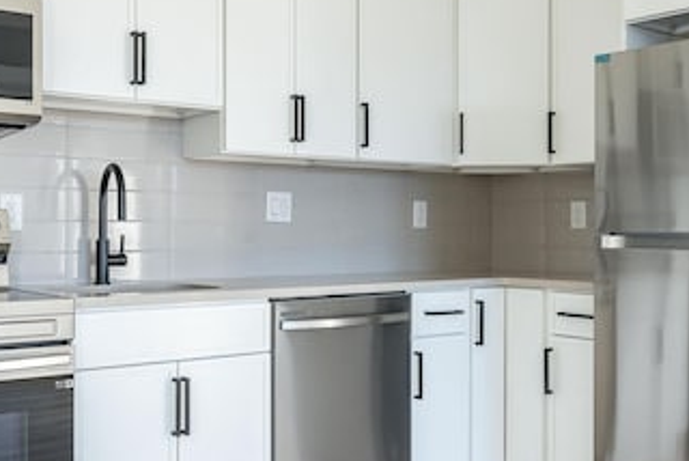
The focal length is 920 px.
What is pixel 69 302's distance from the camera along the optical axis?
245 centimetres

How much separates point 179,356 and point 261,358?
0.30 m

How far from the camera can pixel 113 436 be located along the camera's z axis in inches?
103

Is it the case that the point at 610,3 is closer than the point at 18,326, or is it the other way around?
the point at 18,326

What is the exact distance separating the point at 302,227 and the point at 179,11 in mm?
1094

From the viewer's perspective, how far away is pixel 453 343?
11.6ft

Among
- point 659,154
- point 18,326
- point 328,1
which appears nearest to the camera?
point 18,326

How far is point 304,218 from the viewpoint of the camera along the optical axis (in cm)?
377

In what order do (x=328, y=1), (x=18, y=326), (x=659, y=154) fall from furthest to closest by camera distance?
(x=328, y=1) > (x=659, y=154) > (x=18, y=326)

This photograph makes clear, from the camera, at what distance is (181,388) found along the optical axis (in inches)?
108

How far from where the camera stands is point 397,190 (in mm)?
4102

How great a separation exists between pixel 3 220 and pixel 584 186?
240 centimetres

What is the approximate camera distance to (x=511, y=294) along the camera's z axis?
368 centimetres

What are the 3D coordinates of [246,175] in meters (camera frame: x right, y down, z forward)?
(-0.38, -0.21, 3.59)

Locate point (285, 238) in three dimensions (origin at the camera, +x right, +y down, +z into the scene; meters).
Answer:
(-0.24, 0.03, 3.71)

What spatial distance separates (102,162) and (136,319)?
76cm

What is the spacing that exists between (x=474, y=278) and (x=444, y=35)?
100 centimetres

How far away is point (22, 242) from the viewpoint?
2.98 metres

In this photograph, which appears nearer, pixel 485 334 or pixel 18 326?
pixel 18 326

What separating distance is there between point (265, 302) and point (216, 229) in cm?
62

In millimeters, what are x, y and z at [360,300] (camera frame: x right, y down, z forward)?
(53, 240, 3186)

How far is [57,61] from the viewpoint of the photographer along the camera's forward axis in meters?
2.74
